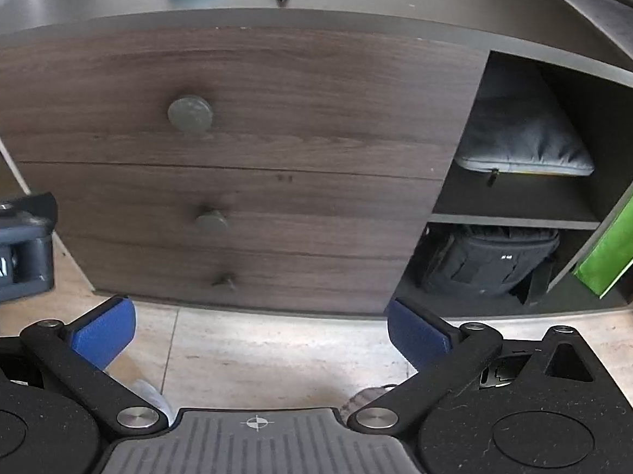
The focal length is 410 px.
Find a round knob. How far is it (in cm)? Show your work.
Position in the image: (189, 114)
Opposite edges: (167, 114), (213, 114)
Apparent span = 213 − 167 = 46 px
Real span ≈ 4.5 cm
Distance = focal length × real span ÷ apparent span = 410 × 4.5 ÷ 46 = 40.1 cm
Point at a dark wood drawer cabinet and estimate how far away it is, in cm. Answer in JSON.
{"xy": [232, 106], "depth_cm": 38.8}
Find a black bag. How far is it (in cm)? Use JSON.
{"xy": [492, 260], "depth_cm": 59.8}
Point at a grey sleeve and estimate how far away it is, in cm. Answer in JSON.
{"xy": [522, 138], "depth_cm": 51.5}
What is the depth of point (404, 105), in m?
0.366
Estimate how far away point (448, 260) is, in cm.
62.5
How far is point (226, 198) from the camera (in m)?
0.500
